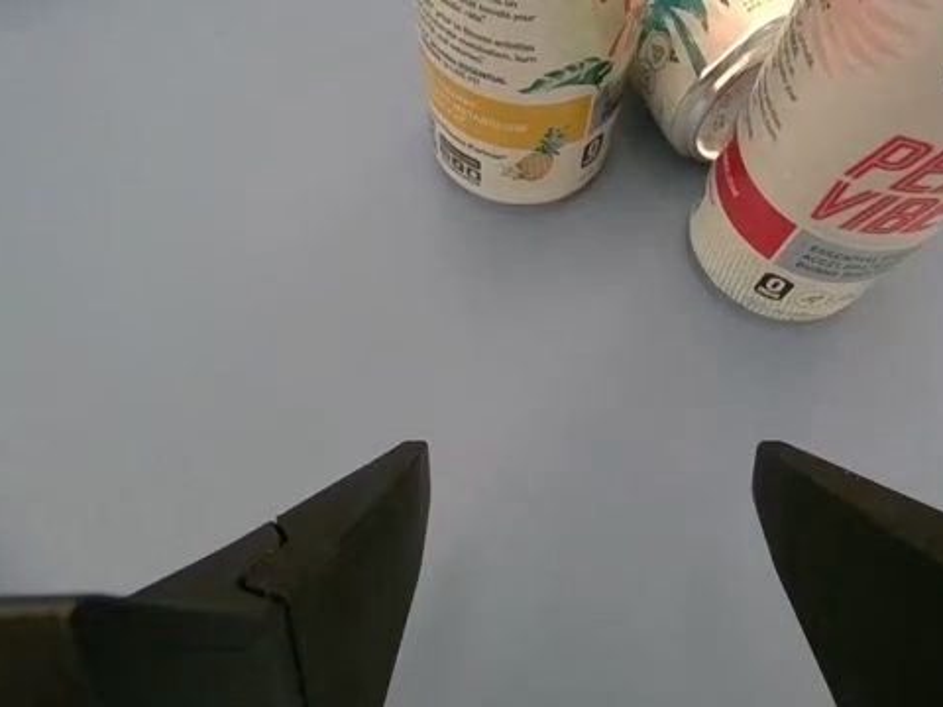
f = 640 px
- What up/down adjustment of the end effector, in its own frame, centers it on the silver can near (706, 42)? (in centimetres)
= up by 8
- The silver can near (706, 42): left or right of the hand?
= right
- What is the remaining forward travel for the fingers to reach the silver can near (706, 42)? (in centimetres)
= 9
